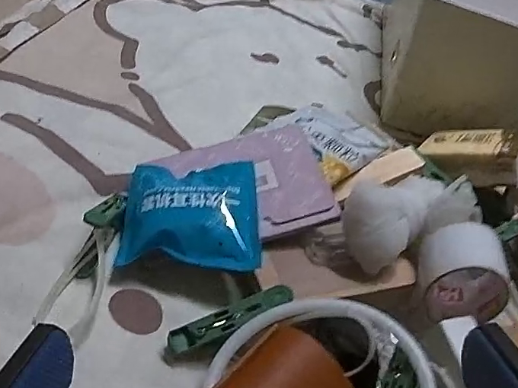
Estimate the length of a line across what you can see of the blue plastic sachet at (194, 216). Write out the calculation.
Physical span ≈ 6.2 cm
Opposite edges: (125, 216), (257, 216)
Span in the image = 257 - 125 = 132 px
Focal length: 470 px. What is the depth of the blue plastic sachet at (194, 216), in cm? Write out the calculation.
Distance from the camera = focal length × physical span / span in the image = 470 × 6.2 / 132 = 22.1 cm
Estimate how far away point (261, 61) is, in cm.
39.7
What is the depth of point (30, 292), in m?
0.180
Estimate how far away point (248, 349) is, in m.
0.158
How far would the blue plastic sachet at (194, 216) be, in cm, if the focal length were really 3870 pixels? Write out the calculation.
Distance from the camera = focal length × physical span / span in the image = 3870 × 6.2 / 132 = 181.8 cm
